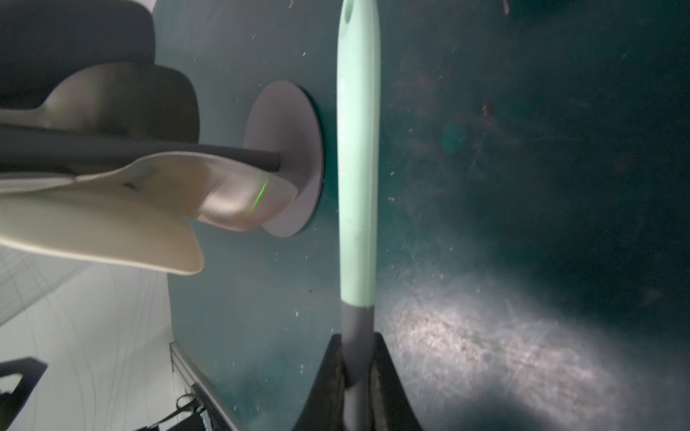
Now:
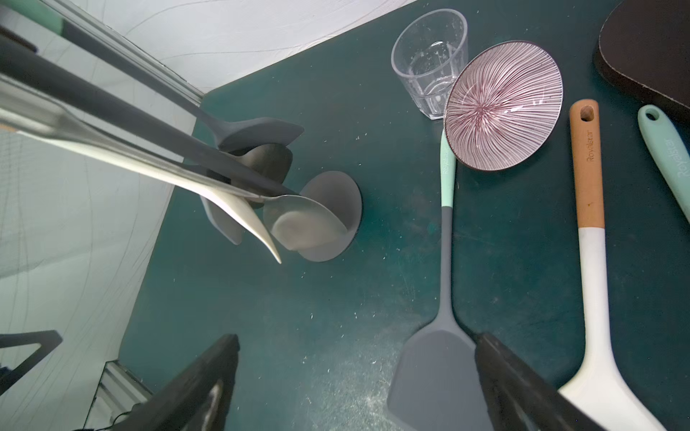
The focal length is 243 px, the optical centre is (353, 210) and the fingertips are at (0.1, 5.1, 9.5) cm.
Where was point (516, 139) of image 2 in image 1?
out of view
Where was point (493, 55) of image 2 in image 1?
out of view
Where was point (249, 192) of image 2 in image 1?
[37, 180]
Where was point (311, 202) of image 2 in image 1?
[199, 159]
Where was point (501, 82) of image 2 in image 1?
out of view
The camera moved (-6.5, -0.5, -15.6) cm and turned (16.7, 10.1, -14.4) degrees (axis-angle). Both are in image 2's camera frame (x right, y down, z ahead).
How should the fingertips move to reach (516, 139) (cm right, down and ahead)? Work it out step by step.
Same point in image 1: out of view, so can't triangulate
Depth by eye: about 25.4 cm
Right of the camera: about 17.1 cm
Down from the camera: about -6.8 cm
Offset = (right, down, depth) - fingertips = (17.1, -6.8, 25.4) - (0.1, 5.1, 9.5) = (17.0, -11.9, 15.9) cm
Is that point where the fingertips would close? no
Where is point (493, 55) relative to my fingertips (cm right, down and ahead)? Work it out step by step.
Same point in image 1: out of view, so can't triangulate
Depth by eye: about 23.0 cm
Right of the camera: about 13.3 cm
Down from the camera: about -13.7 cm
Offset = (right, down, depth) - fingertips = (13.3, -13.7, 23.0) - (0.1, 5.1, 9.5) = (13.2, -18.8, 13.5) cm
Is that point where the fingertips would close? no
